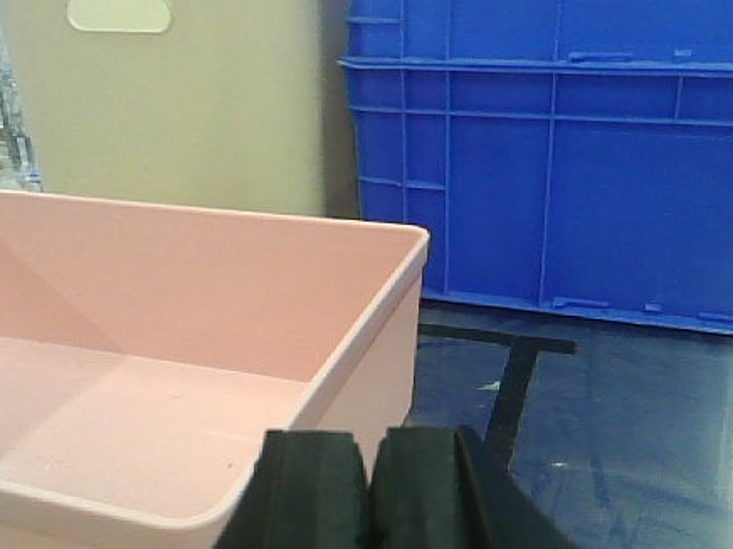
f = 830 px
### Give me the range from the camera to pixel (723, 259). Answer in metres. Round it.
approximately 0.49 m

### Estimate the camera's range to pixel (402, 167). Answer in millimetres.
approximately 540 mm

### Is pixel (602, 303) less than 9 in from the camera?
no

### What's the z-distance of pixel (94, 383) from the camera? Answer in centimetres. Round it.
approximately 48 cm

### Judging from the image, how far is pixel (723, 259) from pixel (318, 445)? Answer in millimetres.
approximately 443 mm

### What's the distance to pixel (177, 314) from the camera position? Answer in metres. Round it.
approximately 0.49 m

